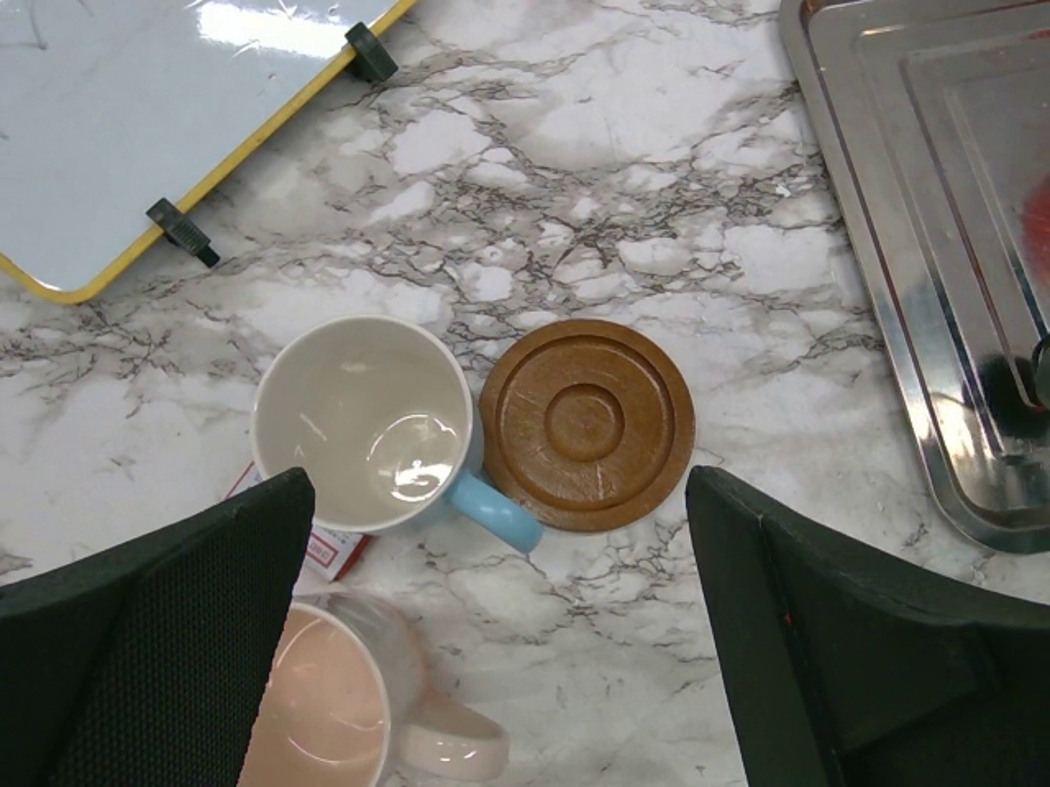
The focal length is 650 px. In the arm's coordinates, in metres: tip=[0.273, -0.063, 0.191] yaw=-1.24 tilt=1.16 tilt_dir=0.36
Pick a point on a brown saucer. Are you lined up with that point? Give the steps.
Brown saucer: pixel (588, 422)
Where the gripper would land, going straight down: (524, 520)
Gap right in the image ≈ 0.027 m
Gap up in the image ≈ 0.057 m
Image right, in the arm's axes = (cos(yaw), sin(yaw)) = (cos(-1.24), sin(-1.24)) = (0.325, -0.946)
Image up, in the arm's axes = (-sin(yaw), cos(yaw)) = (0.946, 0.325)
Move = gap right × image right + gap up × image up = 0.027 × (0.325, -0.946) + 0.057 × (0.946, 0.325) = (0.063, -0.007) m
Target = tip + move = (0.273, -0.063) + (0.063, -0.007) = (0.336, -0.070) m
Distance to move = √(0.063² + (-0.007)²) = 0.063 m
Lined up (within 0.02 m)? 0.063 ≥ 0.02, so no
